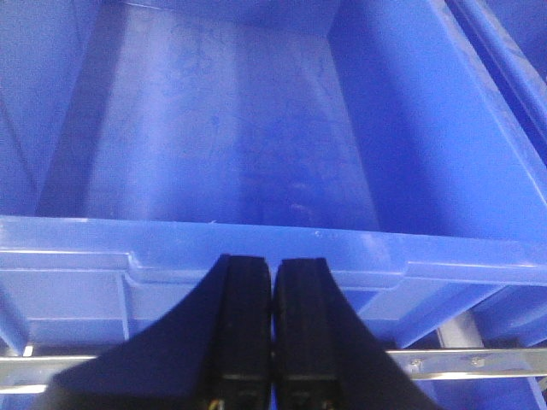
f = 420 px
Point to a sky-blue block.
There isn't a sky-blue block in this view.
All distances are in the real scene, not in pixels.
Work out how far point x=24, y=228 is from point x=29, y=318. Tell me briefly.
Somewhere around 4.4 inches.
Please estimate how far point x=212, y=115 lies from point x=32, y=250. Tell me briefly.
Estimated: 12.8 inches.
